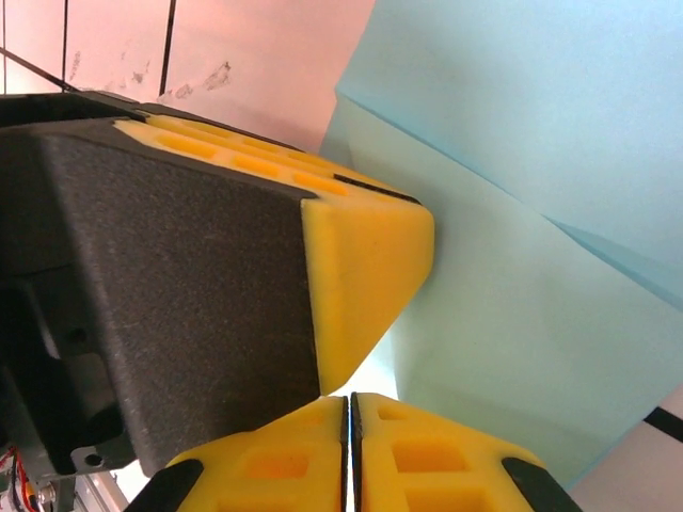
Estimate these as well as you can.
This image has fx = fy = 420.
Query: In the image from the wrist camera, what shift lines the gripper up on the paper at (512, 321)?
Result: Right by 3.5 centimeters; up by 2.1 centimeters
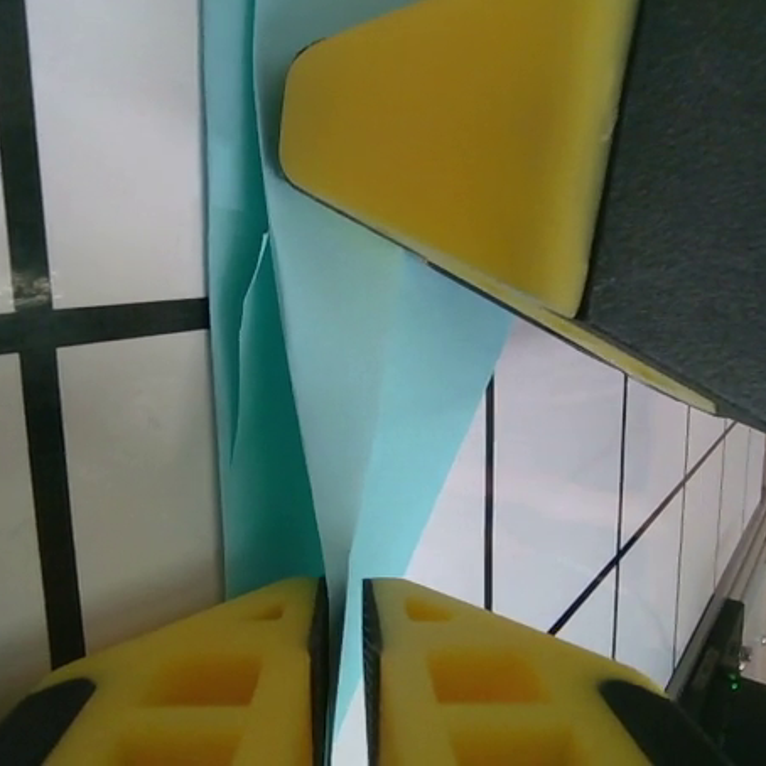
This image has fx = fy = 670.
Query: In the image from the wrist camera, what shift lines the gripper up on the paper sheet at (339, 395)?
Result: Left by 0.1 centimeters; up by 2.4 centimeters
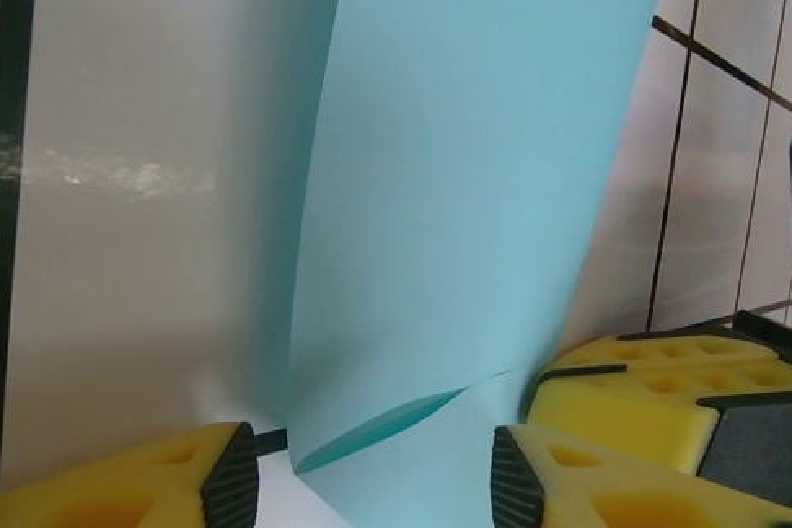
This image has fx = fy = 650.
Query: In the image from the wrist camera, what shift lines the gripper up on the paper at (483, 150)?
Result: Right by 2.2 centimeters; up by 2.6 centimeters
